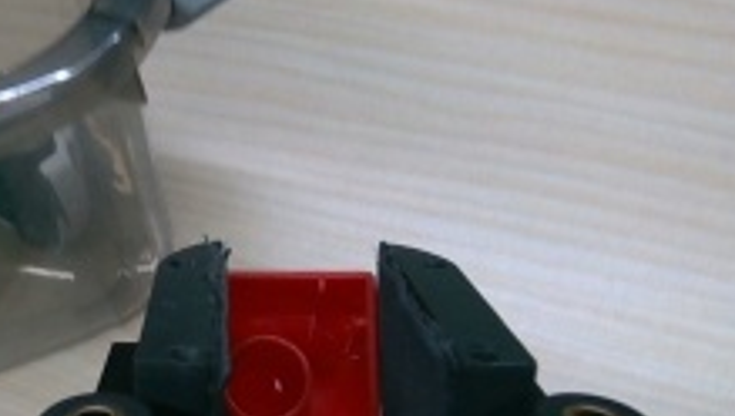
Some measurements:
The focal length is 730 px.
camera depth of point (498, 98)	286 mm.
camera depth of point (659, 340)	238 mm.
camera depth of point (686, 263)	252 mm.
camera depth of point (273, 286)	99 mm.
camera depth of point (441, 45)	299 mm.
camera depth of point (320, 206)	258 mm.
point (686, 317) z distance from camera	243 mm.
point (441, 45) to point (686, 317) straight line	132 mm.
